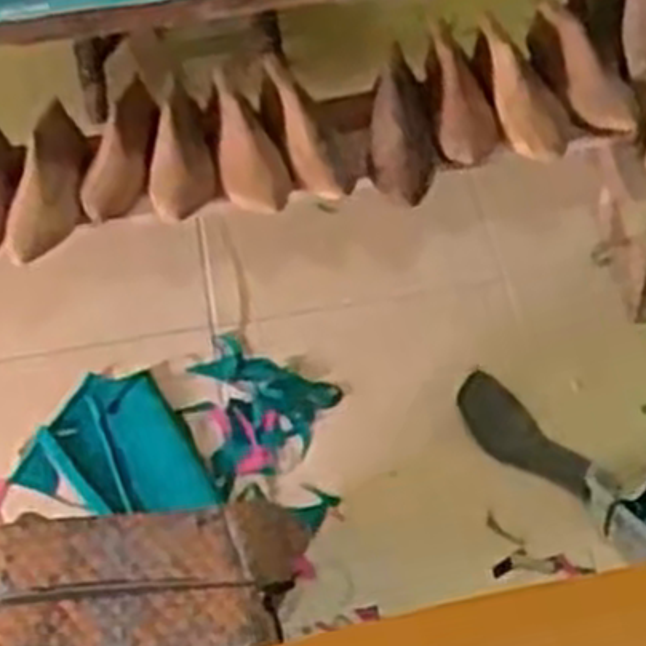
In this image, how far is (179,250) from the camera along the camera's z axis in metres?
1.735

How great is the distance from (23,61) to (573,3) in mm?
745

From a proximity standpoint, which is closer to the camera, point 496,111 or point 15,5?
point 15,5

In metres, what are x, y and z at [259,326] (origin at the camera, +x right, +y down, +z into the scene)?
(-0.082, 0.006, 1.659)

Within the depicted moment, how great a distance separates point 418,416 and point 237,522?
0.424 meters

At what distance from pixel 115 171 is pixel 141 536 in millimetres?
519

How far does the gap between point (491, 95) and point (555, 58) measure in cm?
8.6

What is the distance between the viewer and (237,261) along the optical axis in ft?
5.751

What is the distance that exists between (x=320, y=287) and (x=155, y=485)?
35.7 centimetres

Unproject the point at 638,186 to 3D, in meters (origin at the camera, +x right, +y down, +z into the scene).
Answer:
(0.365, -0.156, 1.487)

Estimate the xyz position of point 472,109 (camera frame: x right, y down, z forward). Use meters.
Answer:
(0.175, -0.247, 1.519)

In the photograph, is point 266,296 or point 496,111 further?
point 266,296

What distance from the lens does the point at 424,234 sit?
1779 mm

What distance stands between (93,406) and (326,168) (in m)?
0.422

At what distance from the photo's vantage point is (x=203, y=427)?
1.561 meters

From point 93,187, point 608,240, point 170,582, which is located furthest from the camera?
point 608,240

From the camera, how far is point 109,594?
1.145 m

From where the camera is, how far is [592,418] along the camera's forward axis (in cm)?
151.8

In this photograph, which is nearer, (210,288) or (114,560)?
(114,560)

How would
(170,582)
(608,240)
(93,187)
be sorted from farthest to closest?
1. (608,240)
2. (93,187)
3. (170,582)

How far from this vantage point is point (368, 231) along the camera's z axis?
1.792 m

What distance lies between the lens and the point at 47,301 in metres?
1.720

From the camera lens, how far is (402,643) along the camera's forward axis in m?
0.623
